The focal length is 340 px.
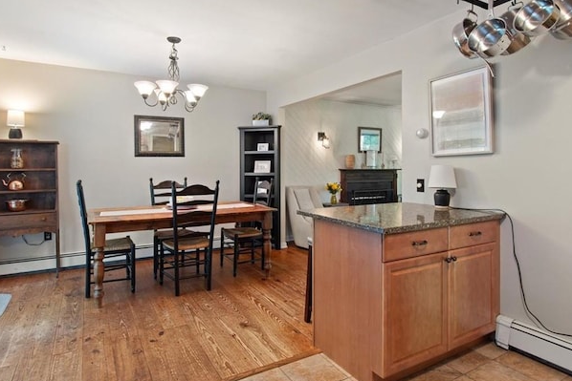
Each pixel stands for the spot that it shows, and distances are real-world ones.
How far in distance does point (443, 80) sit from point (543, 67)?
0.65m

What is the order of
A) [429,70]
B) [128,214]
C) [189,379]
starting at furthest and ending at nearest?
[128,214] > [429,70] > [189,379]

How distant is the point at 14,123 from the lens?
3584 millimetres

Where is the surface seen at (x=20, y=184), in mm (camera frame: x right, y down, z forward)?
(-2924, -63, 3641)

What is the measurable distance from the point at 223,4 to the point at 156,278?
282cm

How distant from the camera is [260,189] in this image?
4.69m

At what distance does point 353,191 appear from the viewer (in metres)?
6.18

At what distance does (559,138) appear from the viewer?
2055mm

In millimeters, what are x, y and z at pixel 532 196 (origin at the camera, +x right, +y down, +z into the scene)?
(1565, 36, 2180)

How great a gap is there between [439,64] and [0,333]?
3.88m

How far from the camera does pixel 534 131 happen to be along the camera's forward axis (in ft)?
7.09

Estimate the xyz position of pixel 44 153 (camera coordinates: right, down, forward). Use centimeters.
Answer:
(-284, -44, 389)

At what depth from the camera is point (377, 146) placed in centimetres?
653

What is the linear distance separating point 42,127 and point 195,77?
6.28 ft

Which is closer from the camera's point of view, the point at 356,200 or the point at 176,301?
the point at 176,301

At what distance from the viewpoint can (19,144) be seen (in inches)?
146

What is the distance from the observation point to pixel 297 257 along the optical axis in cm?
465

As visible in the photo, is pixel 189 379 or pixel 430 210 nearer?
pixel 189 379

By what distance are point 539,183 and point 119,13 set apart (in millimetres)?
3196

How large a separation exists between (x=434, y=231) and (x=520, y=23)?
122cm

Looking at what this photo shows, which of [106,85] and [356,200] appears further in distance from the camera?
[356,200]

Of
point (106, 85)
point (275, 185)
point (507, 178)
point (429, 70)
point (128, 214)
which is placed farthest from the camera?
point (275, 185)

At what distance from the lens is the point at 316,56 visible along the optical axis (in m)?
3.63
